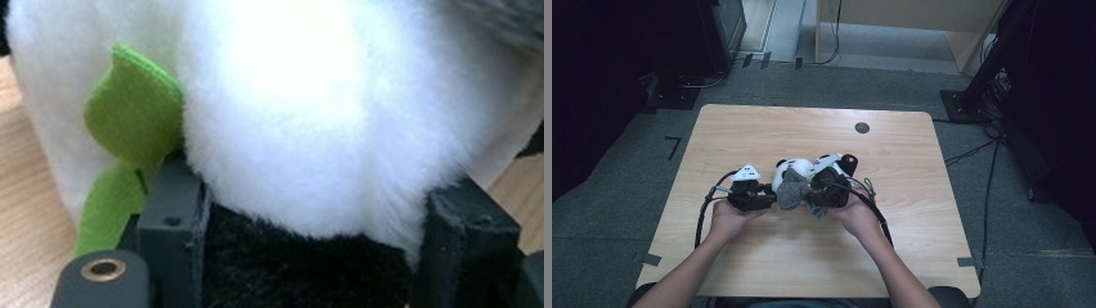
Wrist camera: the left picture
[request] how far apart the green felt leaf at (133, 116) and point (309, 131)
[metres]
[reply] It's about 0.034 metres.
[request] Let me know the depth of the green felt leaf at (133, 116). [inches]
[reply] The green felt leaf at (133, 116) sits about 3.9 inches away.
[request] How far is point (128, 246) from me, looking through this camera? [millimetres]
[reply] Looks like 87 millimetres.
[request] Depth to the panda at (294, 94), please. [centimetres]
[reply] Depth: 8.9 centimetres.
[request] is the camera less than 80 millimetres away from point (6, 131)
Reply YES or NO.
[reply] NO
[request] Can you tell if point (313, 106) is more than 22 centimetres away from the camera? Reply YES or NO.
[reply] NO
